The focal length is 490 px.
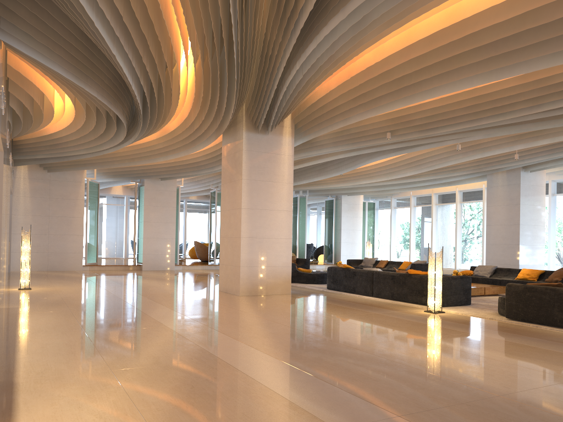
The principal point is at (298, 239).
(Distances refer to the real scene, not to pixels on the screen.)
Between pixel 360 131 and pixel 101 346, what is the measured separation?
7.98 metres

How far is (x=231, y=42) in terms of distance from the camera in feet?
30.8

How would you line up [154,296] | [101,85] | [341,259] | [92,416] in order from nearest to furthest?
[92,416], [101,85], [154,296], [341,259]

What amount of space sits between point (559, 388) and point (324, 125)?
24.1ft

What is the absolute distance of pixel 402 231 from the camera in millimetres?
23487

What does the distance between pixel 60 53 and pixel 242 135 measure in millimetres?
4290

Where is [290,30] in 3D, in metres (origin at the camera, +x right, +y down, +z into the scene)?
(-0.09, -2.42, 5.64)

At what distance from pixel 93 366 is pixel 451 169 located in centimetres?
1383

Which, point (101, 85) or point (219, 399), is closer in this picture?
point (219, 399)

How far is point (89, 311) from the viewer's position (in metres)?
7.68

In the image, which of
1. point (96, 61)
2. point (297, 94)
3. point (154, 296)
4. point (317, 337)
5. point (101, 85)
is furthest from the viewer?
point (154, 296)

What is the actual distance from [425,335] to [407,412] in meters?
3.04

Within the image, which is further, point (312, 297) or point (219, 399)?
point (312, 297)

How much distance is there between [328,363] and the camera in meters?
4.65

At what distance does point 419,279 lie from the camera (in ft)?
30.7

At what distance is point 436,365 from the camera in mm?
4669

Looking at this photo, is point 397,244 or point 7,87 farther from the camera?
point 397,244

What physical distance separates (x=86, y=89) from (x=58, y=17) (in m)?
1.61

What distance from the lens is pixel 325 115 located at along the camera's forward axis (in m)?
9.90

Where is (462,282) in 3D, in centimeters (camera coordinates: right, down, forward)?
(311, 82, 927)

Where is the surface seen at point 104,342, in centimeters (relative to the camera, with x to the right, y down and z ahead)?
(-215, 115, 542)

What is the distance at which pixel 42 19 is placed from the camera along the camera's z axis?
6.15m

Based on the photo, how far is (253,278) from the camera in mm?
10529
